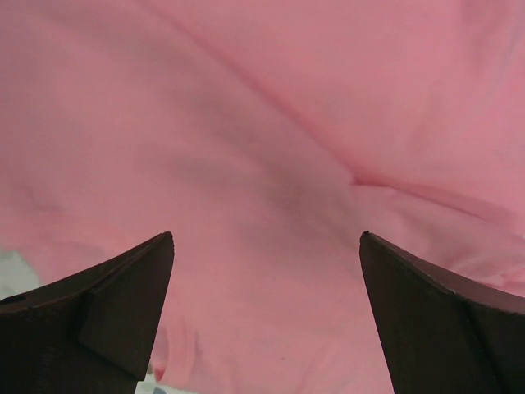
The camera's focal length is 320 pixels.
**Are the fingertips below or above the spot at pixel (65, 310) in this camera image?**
above

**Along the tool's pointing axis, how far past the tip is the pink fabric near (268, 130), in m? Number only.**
0.083

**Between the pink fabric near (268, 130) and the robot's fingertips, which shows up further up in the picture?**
the pink fabric near (268, 130)

